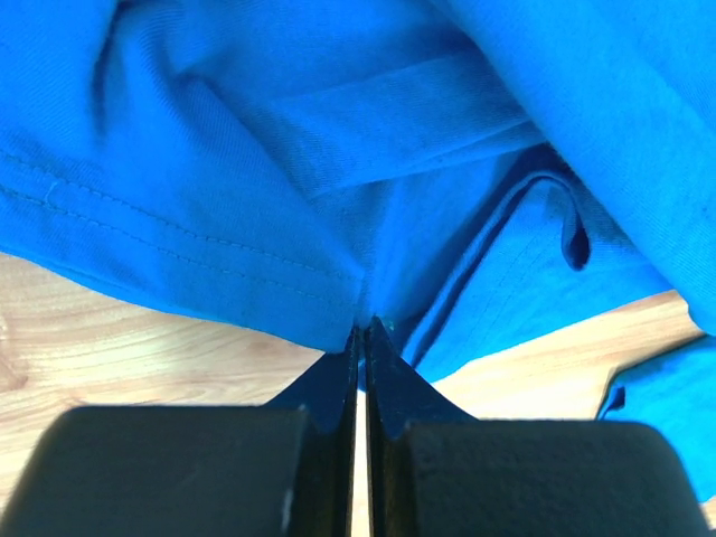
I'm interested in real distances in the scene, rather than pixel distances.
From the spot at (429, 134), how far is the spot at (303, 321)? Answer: 6.3 cm
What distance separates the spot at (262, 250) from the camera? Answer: 12.0 cm
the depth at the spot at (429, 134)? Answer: 11.8 cm
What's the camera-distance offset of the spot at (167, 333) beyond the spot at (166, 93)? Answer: 3.7 cm
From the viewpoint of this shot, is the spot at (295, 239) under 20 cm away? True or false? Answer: true
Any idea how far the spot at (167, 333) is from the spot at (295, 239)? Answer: 5.2 cm
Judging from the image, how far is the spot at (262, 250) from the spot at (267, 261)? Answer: 0.4 cm
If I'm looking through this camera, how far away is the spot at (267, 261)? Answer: 12.2 cm
